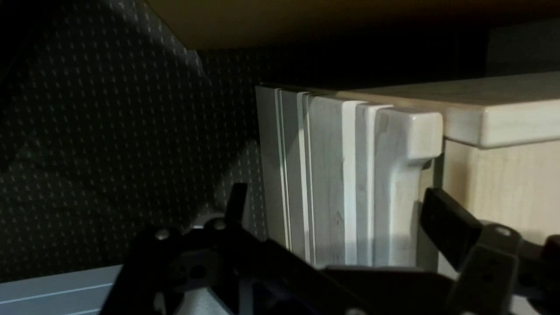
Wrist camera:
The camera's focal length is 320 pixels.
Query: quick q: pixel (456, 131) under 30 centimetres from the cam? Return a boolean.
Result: true
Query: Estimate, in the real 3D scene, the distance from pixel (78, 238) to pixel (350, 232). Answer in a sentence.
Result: The actual distance between pixel (78, 238) and pixel (350, 232) is close to 87.4 centimetres.
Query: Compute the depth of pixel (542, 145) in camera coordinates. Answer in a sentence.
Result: The estimated depth of pixel (542, 145) from the camera is 15.8 centimetres.
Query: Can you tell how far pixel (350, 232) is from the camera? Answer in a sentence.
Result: From where the picture was taken, pixel (350, 232) is about 26.2 centimetres away.
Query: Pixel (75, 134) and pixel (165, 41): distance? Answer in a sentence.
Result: Measured point to point, pixel (75, 134) and pixel (165, 41) are 32.4 centimetres apart.
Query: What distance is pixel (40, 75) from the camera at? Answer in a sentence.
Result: The depth of pixel (40, 75) is 76.0 centimetres.
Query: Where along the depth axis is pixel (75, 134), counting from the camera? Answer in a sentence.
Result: The camera sees pixel (75, 134) at a depth of 80.6 centimetres.
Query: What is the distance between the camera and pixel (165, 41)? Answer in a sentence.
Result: From the lens, pixel (165, 41) is about 79.1 centimetres away.
